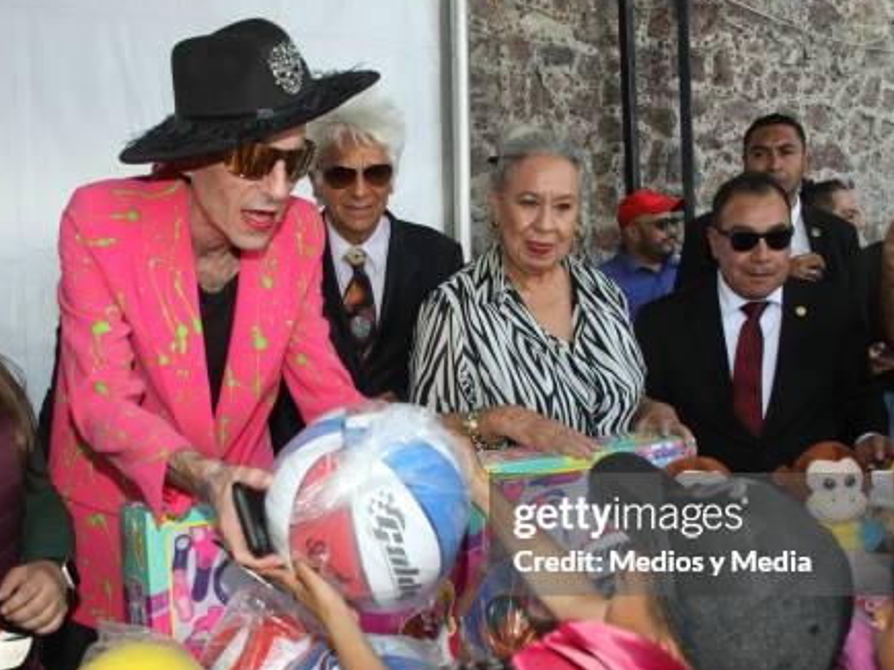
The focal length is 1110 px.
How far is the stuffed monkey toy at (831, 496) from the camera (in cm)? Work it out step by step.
Edges: (806, 451), (882, 546)
Real size ~ 26.4 cm
Size in pixels = sqrt((882 - 806)**2 + (546 - 451)**2) = 122 px
Depth = focal length * real size / size in pixels = 1110 * 26.4 / 122 = 240.2 cm
